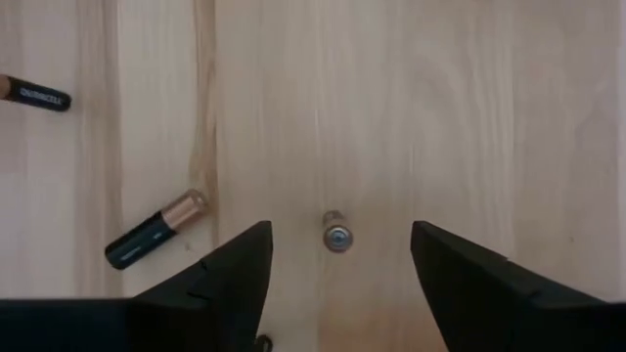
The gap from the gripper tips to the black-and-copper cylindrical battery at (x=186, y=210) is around 7.6 cm.
